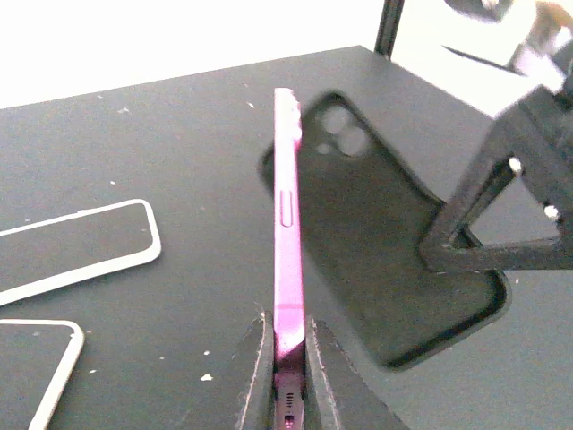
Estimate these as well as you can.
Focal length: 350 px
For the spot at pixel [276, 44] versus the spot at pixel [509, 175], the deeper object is the spot at pixel [276, 44].
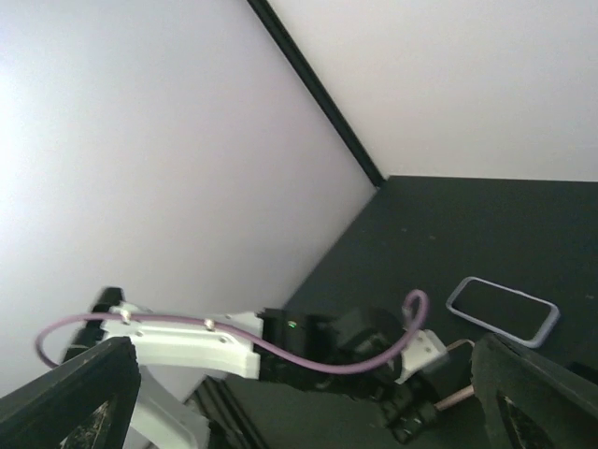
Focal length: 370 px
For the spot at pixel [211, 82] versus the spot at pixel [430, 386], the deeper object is the spot at pixel [211, 82].
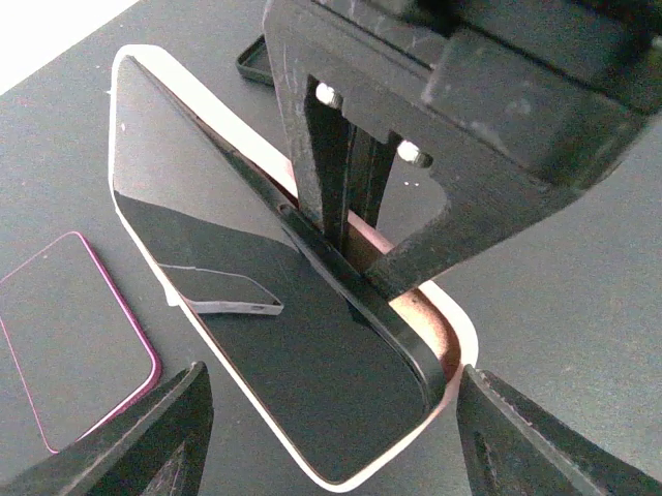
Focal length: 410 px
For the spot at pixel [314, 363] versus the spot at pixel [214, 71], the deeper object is the spot at pixel [214, 71].
